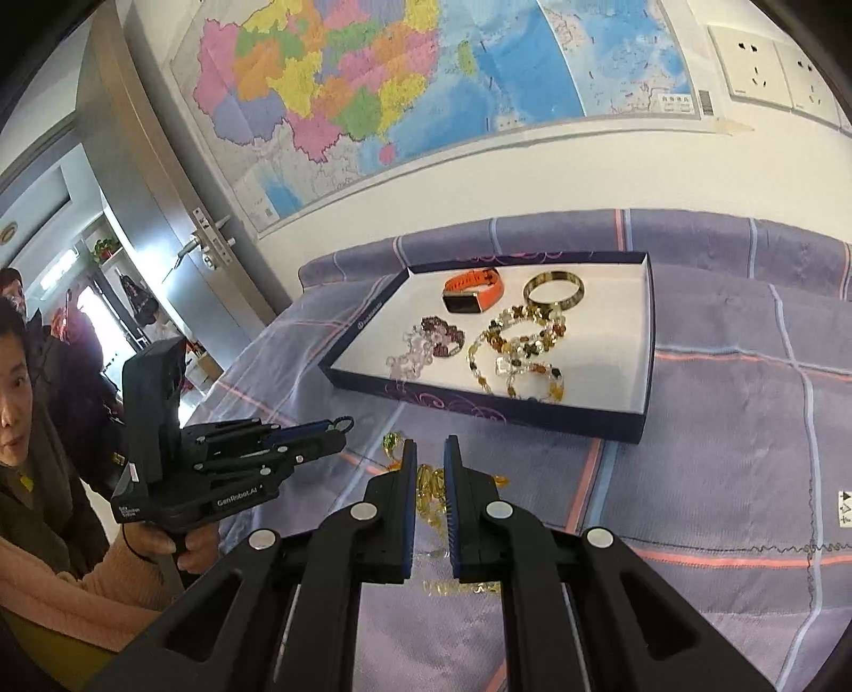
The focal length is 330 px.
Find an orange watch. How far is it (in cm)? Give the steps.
Pixel: (459, 298)
Edges: (443, 302), (502, 282)
Size in pixels = √((502 − 443)² + (302 − 282)²) = 62 px
True size ≈ 6.4 cm
Distance = focal length × true size / size in pixels = 330 × 6.4 / 62 = 34.1 cm
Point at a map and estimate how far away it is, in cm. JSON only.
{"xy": [326, 128], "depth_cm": 39.6}
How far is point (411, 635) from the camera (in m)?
0.14
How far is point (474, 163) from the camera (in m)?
0.35
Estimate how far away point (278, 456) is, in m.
0.19
